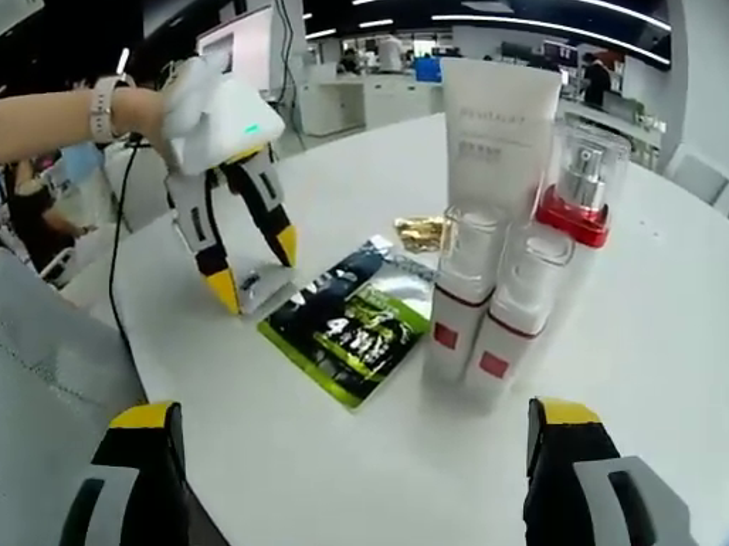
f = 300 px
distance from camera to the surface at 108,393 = 0.180 m
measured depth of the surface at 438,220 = 0.358 m
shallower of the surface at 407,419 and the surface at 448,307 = the surface at 448,307
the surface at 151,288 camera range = 0.293 m
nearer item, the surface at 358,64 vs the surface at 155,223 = the surface at 155,223
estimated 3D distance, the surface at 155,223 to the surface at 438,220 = 0.469 m
